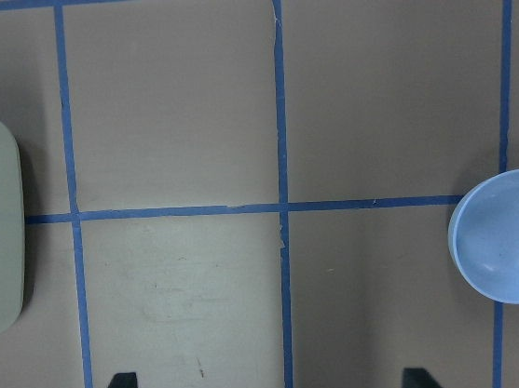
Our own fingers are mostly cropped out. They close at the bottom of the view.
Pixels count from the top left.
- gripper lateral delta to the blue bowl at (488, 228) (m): right by 0.26
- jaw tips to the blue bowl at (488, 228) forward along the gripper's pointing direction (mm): 317
